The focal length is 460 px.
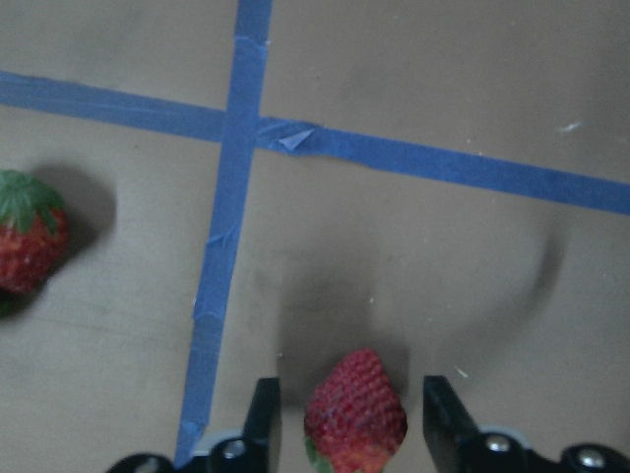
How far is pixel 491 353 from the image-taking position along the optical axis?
158 mm

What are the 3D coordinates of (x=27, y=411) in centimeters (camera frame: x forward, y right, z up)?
(15.7, -10.0, -6.0)

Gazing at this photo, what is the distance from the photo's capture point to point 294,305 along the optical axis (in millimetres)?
153

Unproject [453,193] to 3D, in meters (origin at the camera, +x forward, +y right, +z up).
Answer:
(0.148, 0.044, 0.014)

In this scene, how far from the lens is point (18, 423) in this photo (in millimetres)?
157

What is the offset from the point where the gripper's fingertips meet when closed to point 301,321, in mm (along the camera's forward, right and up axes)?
(-6, -17, 30)

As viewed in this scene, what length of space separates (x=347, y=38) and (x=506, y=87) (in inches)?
2.03

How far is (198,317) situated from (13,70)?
0.310 ft

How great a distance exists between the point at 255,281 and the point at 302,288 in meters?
0.016

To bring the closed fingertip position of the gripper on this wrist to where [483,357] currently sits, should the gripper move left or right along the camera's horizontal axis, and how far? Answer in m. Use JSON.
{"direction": "right", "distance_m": 0.046}

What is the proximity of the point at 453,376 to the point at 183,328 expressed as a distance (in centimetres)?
9.4

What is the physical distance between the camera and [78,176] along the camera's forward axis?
0.144 m

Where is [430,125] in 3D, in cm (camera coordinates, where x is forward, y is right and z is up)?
(14.4, 3.6, 3.5)

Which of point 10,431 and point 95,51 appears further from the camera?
point 10,431

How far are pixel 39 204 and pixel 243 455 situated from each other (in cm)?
8.8

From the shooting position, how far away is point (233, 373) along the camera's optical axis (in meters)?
0.157

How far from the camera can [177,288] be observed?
0.494 feet

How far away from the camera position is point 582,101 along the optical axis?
5.65 inches

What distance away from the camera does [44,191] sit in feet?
0.429

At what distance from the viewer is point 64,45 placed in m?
0.136

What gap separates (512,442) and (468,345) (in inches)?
1.91

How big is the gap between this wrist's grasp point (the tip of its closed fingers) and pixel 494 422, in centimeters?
5.2
